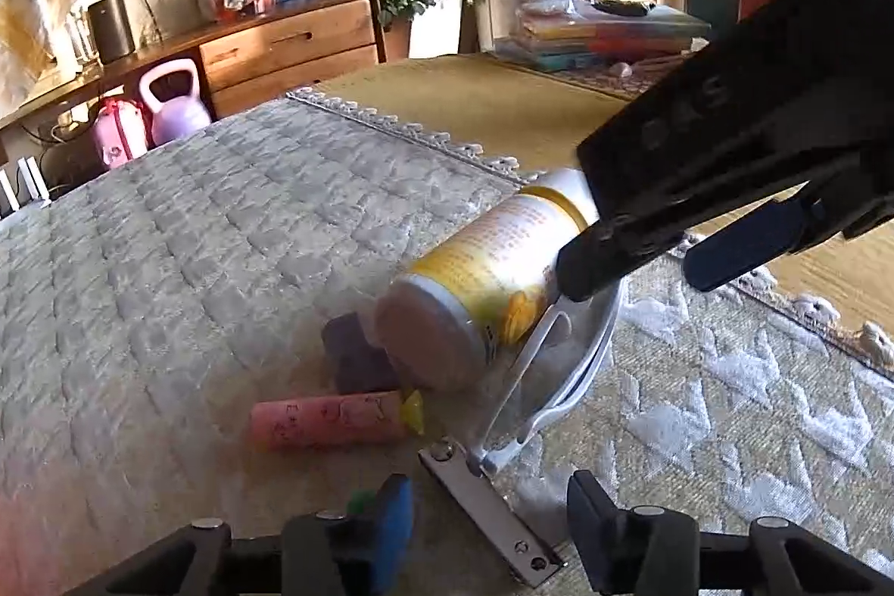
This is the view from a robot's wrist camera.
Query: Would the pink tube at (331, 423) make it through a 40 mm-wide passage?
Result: yes
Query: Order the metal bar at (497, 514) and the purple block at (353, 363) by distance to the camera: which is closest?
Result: the metal bar
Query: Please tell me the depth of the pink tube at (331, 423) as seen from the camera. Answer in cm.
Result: ~18.2 cm
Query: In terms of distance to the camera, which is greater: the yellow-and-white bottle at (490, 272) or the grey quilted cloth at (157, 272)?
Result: the grey quilted cloth
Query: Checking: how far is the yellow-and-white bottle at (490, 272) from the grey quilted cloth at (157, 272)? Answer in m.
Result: ~0.222 m
